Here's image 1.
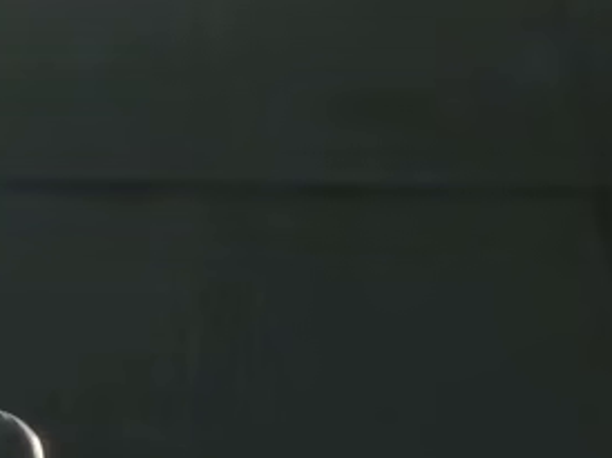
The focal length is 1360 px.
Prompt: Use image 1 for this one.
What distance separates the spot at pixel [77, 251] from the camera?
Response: Approximately 0.744 meters.

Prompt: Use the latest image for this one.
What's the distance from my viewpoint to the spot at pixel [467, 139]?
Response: That's 0.819 meters.

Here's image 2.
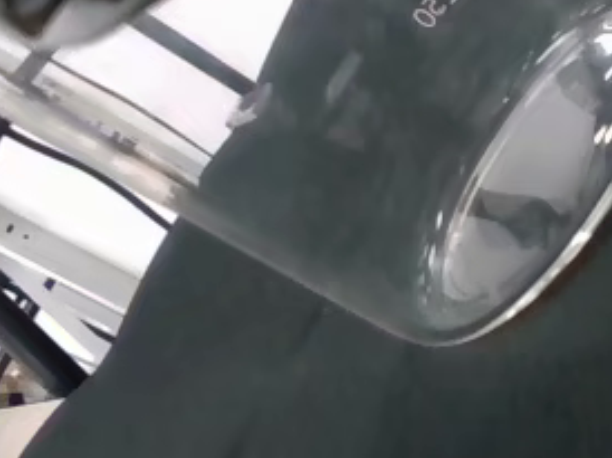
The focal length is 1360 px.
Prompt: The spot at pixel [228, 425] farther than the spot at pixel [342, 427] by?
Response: Approximately 0.063 meters.

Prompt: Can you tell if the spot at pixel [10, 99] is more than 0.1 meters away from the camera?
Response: yes

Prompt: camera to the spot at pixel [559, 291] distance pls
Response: It's roughly 0.168 meters from the lens.

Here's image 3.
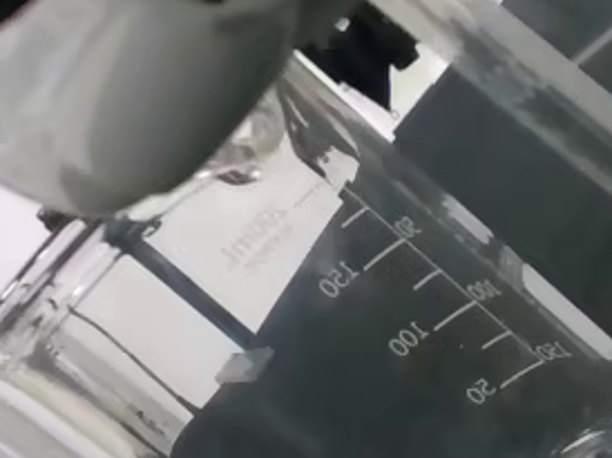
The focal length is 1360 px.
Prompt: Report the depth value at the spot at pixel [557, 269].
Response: Estimated at 0.320 meters.

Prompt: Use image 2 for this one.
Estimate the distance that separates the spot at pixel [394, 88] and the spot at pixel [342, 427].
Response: Somewhere around 0.054 meters.

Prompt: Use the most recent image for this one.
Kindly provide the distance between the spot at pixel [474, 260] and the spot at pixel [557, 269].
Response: I'd say 0.107 meters.

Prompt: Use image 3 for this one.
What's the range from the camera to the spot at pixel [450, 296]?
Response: About 0.228 meters.

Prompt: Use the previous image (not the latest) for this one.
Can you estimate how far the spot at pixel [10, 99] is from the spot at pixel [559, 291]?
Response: They're about 0.075 meters apart.

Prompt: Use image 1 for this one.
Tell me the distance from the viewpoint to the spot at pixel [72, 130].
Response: It's about 0.827 meters away.

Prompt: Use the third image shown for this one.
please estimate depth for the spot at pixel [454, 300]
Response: Approximately 0.227 meters.

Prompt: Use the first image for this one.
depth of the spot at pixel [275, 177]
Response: Close to 0.791 meters.

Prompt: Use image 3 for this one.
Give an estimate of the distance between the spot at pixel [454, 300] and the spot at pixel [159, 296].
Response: About 0.055 meters, straight-line.

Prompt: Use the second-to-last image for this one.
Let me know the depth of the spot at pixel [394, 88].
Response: About 0.208 meters.

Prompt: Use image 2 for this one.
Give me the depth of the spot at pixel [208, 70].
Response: I'd estimate 0.195 meters.

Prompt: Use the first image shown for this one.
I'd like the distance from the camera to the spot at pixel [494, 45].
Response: About 0.897 meters.

